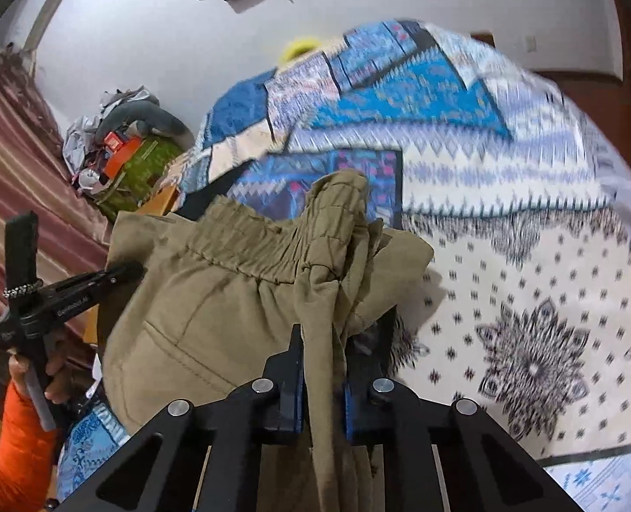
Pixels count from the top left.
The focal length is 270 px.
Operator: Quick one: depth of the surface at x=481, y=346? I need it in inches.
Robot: 5.3 in
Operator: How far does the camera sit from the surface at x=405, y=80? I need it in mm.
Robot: 377 mm
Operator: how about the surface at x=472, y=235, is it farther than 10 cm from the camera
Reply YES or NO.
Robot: YES
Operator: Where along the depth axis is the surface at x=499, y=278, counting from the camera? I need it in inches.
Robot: 7.1 in
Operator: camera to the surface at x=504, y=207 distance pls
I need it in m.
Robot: 0.203 m
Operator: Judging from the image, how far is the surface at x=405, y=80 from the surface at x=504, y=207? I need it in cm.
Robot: 31.2 cm
